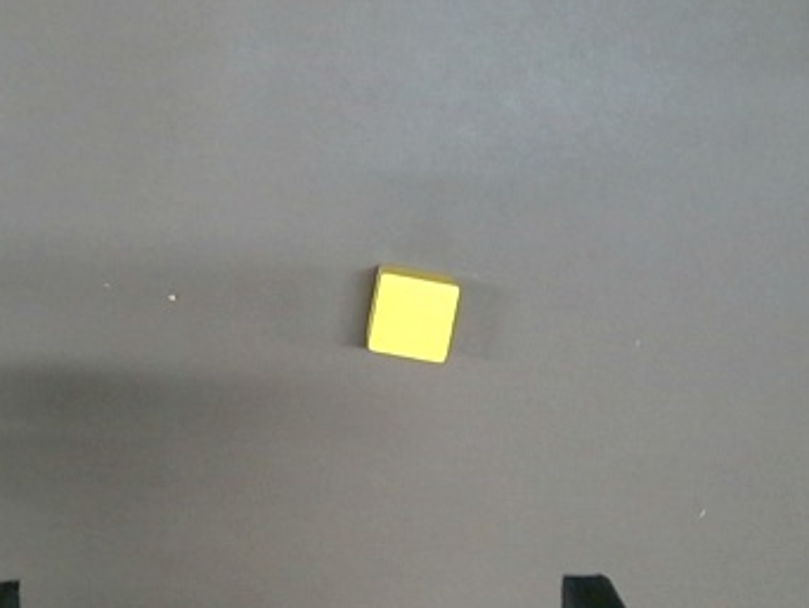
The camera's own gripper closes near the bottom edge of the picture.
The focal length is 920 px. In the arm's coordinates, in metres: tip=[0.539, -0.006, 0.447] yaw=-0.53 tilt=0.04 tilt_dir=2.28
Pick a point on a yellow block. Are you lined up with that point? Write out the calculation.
Yellow block: at (412, 311)
Where the gripper would land: (353, 280)
Offset right in the picture ≈ 0.038 m
Offset up in the picture ≈ -0.013 m
Picture right, in the arm's axes = (cos(yaw), sin(yaw)) = (cos(-0.53), sin(-0.53)) = (0.863, -0.506)
Picture up, in the arm's axes = (-sin(yaw), cos(yaw)) = (0.506, 0.863)
Move = offset right * picture right + offset up * picture up = 0.038 * (0.863, -0.506) + (-0.013) * (0.506, 0.863) = (0.026, -0.030) m
Target = tip + move = (0.539, -0.006) + (0.026, -0.030) = (0.565, -0.036) m
Distance to move = sqrt(0.026^2 + (-0.030)^2) = 0.040 m
Lined up (within 0.02 m)? 0.040 >= 0.02, so no
